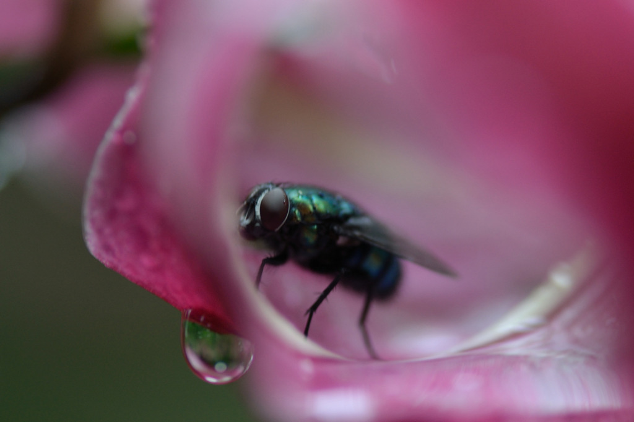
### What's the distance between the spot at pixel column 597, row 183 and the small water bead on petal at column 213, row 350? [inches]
0.8 in

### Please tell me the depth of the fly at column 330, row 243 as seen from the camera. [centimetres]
5.2 cm

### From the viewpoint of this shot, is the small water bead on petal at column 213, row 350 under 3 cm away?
No

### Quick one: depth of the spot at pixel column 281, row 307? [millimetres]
47 mm

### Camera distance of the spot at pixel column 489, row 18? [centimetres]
5.1 cm

